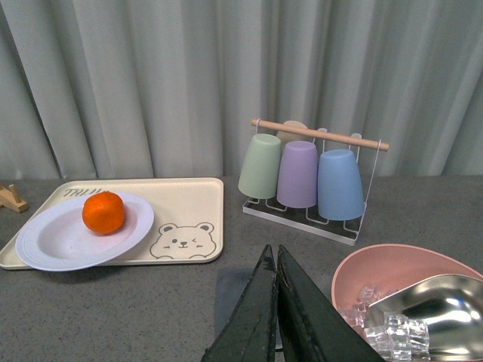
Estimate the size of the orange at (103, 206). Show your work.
Physical size ≈ 7.7 cm
Edge pixels: (103, 191), (103, 234)
Size in the image = 234 - 191 = 43 px
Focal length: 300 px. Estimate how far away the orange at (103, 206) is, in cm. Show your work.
Depth = focal length × physical size / size in the image = 300 × 7.7 / 43 = 53.7 cm
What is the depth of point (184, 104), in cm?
66.3
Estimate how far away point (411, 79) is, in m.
0.66
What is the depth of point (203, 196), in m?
0.69
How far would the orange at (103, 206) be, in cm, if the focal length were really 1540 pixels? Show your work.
Depth = focal length × physical size / size in the image = 1540 × 7.7 / 43 = 275.8 cm
